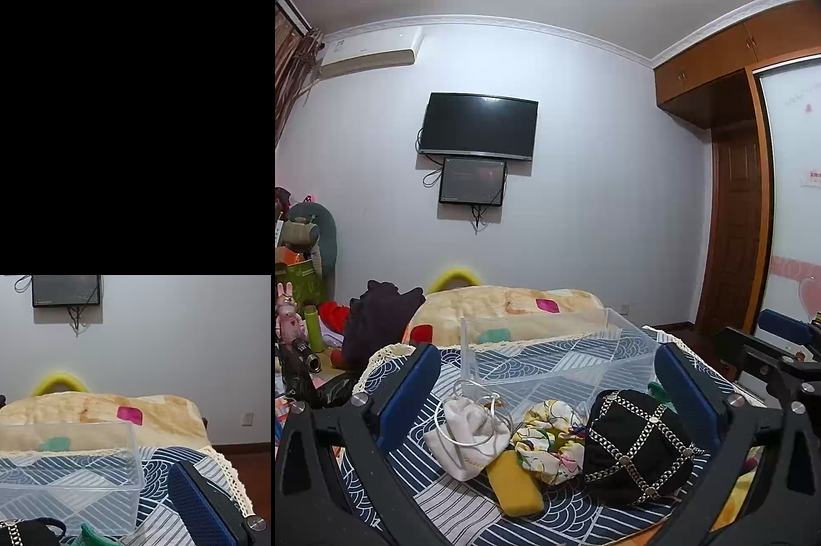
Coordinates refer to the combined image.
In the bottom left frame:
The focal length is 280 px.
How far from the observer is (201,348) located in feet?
5.631

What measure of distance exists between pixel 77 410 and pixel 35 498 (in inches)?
25.26

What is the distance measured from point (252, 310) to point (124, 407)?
50.46 inches

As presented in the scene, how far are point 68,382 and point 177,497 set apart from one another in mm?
1612

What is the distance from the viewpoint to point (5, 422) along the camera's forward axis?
80.2 centimetres

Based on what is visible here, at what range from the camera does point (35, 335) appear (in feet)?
5.168

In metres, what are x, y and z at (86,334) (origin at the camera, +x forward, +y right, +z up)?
(1.611, -0.286, 0.455)

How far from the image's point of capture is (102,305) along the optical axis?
1570 millimetres

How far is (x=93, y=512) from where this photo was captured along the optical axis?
0.269m

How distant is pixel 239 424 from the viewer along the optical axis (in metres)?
1.916

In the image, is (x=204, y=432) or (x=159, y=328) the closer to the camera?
(x=204, y=432)

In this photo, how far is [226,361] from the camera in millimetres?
1763

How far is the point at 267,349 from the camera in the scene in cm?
177.3

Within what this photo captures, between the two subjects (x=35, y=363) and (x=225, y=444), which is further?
(x=225, y=444)

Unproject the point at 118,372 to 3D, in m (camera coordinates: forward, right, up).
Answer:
(1.708, -0.105, 0.227)

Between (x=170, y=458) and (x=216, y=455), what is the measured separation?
95 millimetres

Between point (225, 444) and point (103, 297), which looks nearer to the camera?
point (103, 297)
